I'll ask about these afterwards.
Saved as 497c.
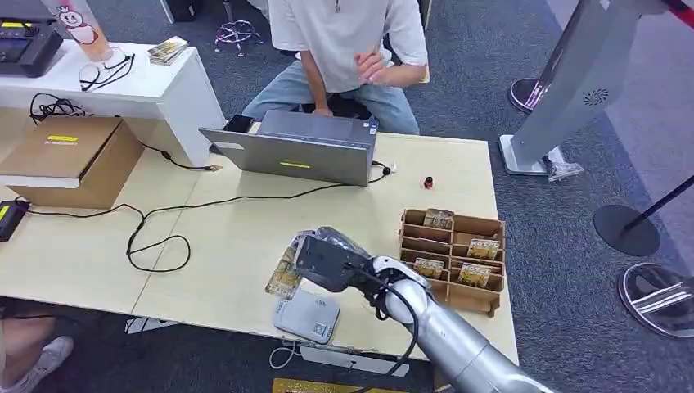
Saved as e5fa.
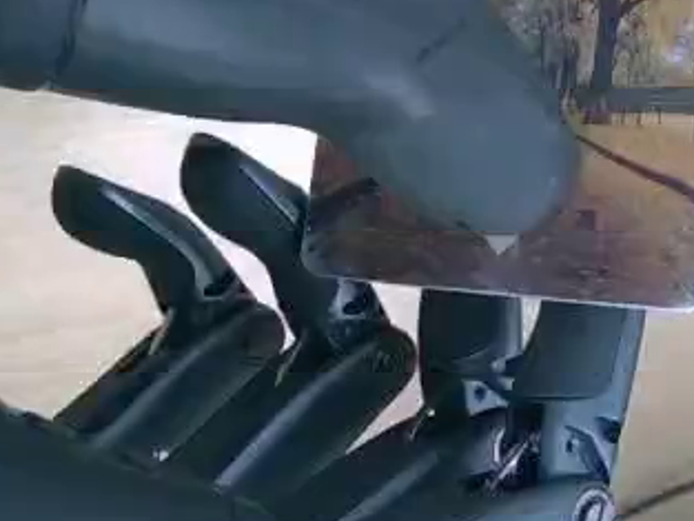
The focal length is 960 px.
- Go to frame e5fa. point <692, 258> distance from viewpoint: 113 millimetres
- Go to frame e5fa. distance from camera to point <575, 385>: 125 millimetres
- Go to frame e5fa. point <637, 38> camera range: 115 millimetres
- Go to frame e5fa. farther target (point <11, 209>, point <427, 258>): point <11, 209>
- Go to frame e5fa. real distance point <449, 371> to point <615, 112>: 43 millimetres
